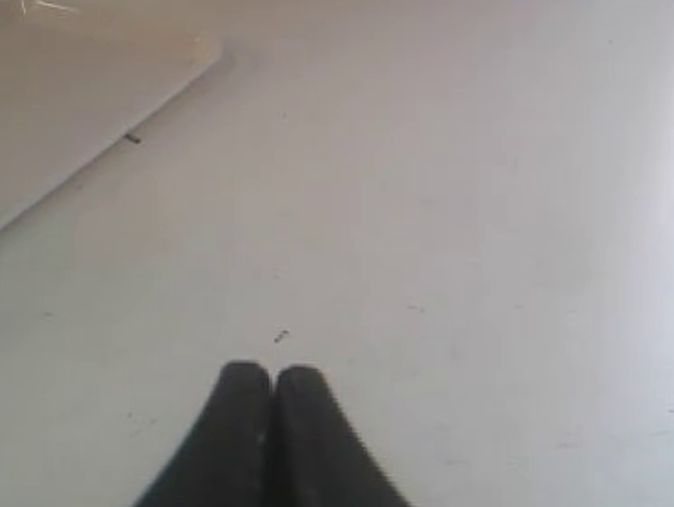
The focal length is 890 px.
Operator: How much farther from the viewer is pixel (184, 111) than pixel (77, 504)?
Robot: 7.8 inches
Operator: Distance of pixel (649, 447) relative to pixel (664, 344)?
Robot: 2.1 inches
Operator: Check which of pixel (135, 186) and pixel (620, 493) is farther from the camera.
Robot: pixel (135, 186)
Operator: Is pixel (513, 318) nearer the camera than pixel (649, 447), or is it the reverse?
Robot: pixel (649, 447)
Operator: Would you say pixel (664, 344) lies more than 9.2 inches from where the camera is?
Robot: yes
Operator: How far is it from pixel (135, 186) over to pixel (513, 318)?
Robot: 7.8 inches
